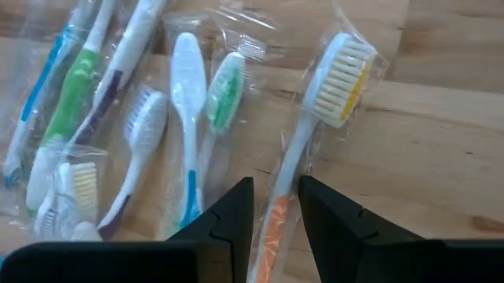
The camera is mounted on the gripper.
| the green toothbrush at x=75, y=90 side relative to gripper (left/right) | Left. |
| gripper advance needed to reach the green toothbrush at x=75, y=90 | 3cm. |
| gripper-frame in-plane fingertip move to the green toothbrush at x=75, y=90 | 10cm to the left, then 4cm up. |
